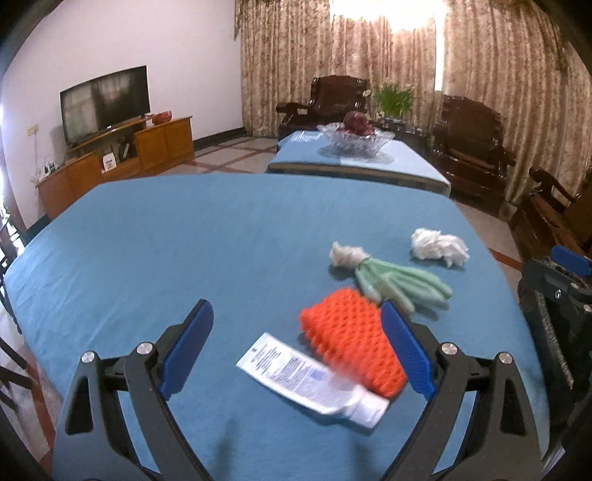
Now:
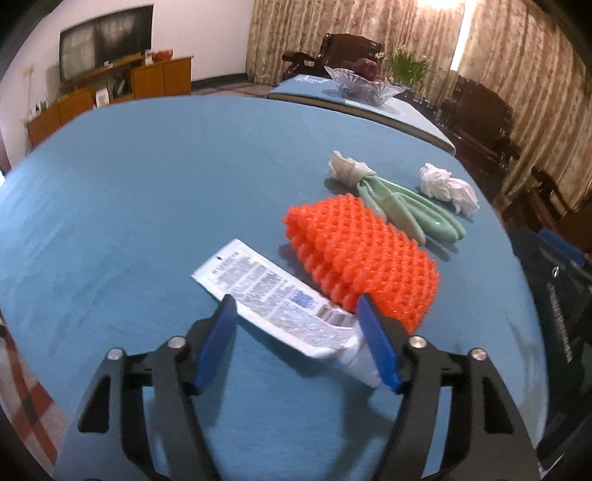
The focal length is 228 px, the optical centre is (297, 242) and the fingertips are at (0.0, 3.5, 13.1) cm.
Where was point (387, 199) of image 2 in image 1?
[380, 282]
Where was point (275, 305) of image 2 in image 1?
[299, 381]
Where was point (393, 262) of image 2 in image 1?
[381, 343]
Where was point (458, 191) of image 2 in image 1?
[447, 248]
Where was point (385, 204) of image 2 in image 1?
[379, 285]
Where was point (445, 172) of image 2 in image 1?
[434, 234]
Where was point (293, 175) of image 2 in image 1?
[301, 267]
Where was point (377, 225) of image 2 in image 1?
[370, 312]
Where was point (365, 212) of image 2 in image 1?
[359, 303]
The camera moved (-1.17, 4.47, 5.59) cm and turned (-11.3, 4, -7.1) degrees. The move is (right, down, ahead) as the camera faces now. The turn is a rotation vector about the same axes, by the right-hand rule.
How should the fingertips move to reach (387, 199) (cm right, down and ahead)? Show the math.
In image 1: (380, 282)
Lens distortion: too large to triangulate
Depth ≈ 19.6 cm
Right of the camera ≈ 8.3 cm
Down from the camera ≈ -4.0 cm
From the fingertips = (right, down, depth) - fingertips = (8.3, -4.0, 19.6) - (0.0, 3.5, 13.1) = (8.3, -7.5, 6.5) cm
If I closed now, would that point be between the fingertips? no
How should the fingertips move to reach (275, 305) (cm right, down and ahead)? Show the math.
In image 1: (299, 381)
Lens distortion: too large to triangulate
Depth ≈ 13.6 cm
Right of the camera = (x - centre x) * depth / focal length = (275 - 297) * 13.6 / 228 = -1.3 cm
Down from the camera = (y - centre y) * depth / focal length = (305 - 242) * 13.6 / 228 = 3.8 cm
From the fingertips = (right, down, depth) - fingertips = (-1.3, 3.8, 13.6) - (0.0, 3.5, 13.1) = (-1.3, 0.3, 0.5) cm
If I closed now, would that point be between the fingertips? yes
